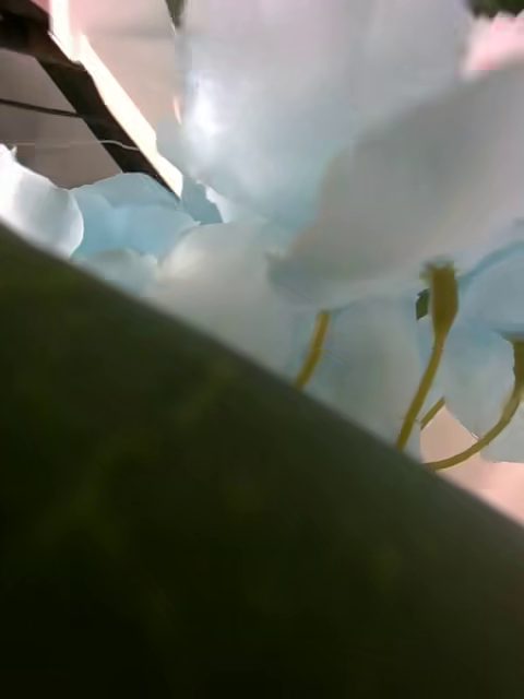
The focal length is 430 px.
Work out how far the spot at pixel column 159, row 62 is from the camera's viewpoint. 24.6 cm
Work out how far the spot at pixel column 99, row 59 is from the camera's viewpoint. 23.2 cm
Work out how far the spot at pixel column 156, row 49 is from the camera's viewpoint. 24.7 cm
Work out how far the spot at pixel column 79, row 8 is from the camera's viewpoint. 22.5 cm
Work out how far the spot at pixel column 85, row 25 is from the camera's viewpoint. 23.2 cm
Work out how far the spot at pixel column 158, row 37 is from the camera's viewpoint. 25.0 cm
